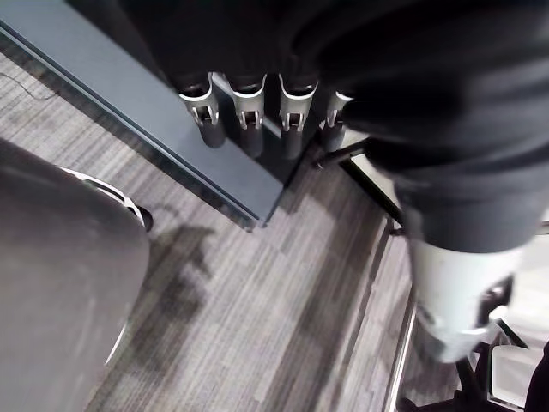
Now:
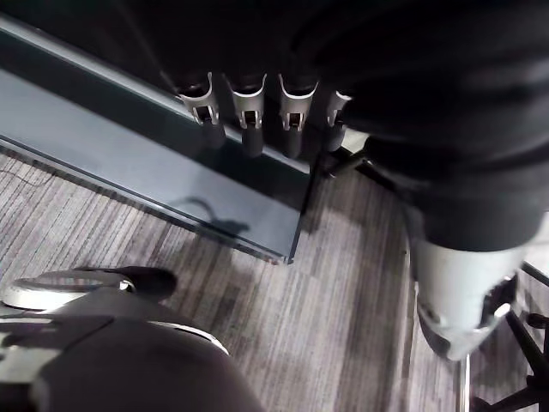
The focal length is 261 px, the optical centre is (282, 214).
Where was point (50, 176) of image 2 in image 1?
[53, 94]
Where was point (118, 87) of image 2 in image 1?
hidden
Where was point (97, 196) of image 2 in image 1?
[94, 124]
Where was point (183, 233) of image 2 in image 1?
[169, 182]
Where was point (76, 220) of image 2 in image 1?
[69, 141]
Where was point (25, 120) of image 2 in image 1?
[46, 30]
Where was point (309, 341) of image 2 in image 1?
[265, 309]
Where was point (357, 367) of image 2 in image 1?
[304, 344]
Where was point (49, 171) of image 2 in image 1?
[53, 88]
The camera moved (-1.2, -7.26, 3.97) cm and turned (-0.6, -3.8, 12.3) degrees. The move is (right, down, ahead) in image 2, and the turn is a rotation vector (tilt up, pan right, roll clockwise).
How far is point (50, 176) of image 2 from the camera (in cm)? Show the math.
In image 1: (53, 94)
Lens distortion: small
With the camera's turn undone = (53, 94) rotated by (0.6, 3.8, -12.3) degrees = (62, 145)
Parallax in y = 145 - 176 = -31 px
Pixels from centre = 145 - 214 = -69 px
Depth = (focal length · move down - pixels from centre · move ahead) / parallax = (261 · (-7.26) - (-69) · 3.97) / (-31) = (-1894.86 - (-273.93)) / (-31) = -1620.93 / (-31) = 52.3 cm
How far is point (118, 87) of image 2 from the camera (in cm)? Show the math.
In image 1: hidden, so can't triangulate
Depth ≈ 47.4 cm
